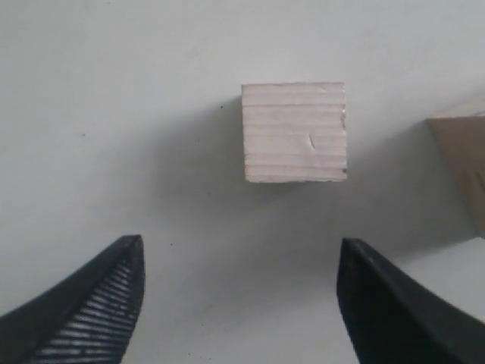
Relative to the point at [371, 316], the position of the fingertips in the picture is higher.
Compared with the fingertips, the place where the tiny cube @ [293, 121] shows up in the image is higher.
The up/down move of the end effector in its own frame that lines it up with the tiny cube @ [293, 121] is 2.8 cm up.
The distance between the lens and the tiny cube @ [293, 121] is 18.1 cm.
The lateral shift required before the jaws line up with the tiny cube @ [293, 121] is 2.4 cm to the right.
